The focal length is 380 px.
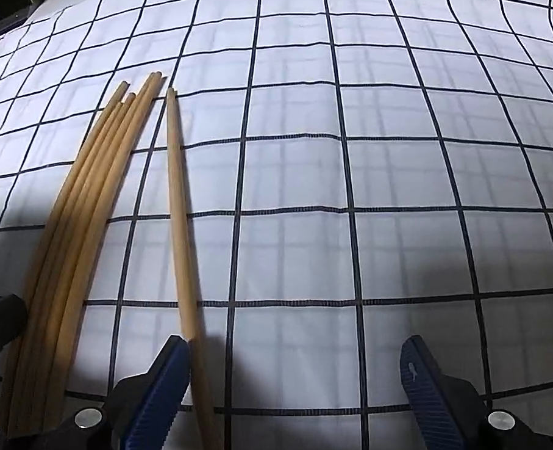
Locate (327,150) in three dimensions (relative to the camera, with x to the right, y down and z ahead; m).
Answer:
(0.023, -0.034, 0.166)

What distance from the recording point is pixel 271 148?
0.553ft

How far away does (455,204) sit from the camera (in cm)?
14.6

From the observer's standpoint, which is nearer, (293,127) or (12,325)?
(12,325)

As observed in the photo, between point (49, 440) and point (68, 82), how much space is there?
23.7 centimetres

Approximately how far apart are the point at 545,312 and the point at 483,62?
0.517 feet

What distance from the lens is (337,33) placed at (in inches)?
8.33

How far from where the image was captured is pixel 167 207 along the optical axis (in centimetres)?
15.9

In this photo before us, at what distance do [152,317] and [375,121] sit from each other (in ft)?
0.437

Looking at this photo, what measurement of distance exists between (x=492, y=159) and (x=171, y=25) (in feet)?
0.736

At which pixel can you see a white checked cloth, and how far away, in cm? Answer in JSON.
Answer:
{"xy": [385, 146], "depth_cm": 16.4}

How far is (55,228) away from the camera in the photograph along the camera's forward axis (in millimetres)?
158

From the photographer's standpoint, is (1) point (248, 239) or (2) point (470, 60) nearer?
(1) point (248, 239)

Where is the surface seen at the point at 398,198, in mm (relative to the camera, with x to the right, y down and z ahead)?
(51, -12, 150)

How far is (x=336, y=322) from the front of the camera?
0.128 m

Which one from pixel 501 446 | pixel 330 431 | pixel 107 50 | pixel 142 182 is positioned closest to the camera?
pixel 501 446

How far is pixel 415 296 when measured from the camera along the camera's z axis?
0.425 ft

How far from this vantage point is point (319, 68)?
0.195 metres
